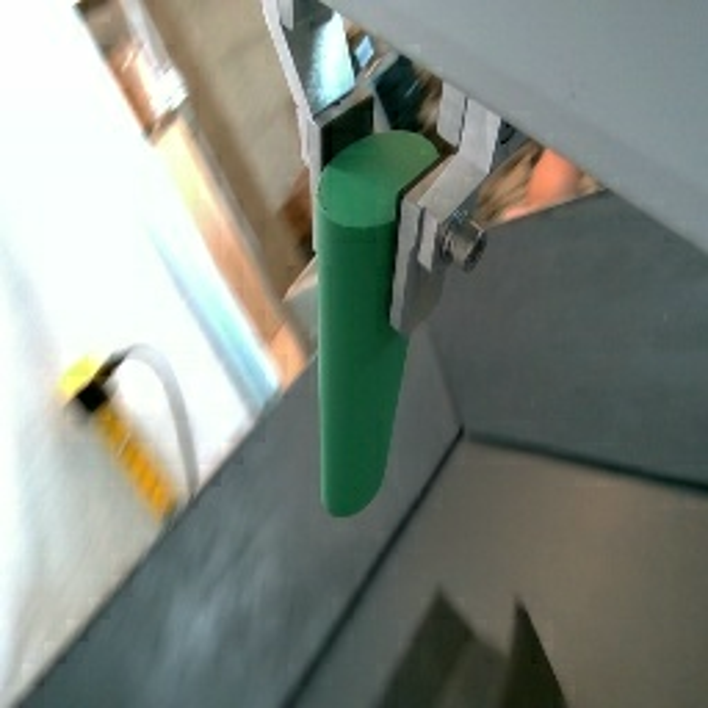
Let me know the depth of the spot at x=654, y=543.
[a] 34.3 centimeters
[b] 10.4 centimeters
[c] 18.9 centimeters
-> [a] 34.3 centimeters
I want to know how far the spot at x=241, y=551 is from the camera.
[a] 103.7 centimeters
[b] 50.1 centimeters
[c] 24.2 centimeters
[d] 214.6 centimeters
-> [b] 50.1 centimeters
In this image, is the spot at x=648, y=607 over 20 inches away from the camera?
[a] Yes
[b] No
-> [b] No
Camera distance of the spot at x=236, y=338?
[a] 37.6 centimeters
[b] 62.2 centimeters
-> [b] 62.2 centimeters
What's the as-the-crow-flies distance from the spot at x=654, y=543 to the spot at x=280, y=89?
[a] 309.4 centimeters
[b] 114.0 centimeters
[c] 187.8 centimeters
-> [a] 309.4 centimeters
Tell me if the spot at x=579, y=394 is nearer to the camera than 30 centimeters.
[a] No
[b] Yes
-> [a] No
